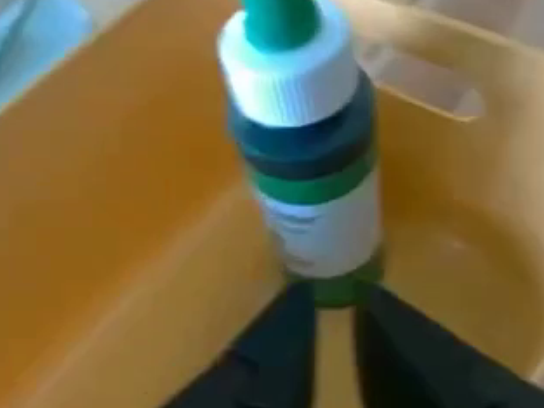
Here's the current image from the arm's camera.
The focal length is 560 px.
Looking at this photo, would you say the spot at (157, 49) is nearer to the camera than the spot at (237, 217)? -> Yes
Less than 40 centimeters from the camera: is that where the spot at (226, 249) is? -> Yes
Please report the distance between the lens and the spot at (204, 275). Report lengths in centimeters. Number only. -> 19.9
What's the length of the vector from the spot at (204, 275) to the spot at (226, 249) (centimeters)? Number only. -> 1.3
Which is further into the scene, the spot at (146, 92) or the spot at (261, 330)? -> spot at (146, 92)
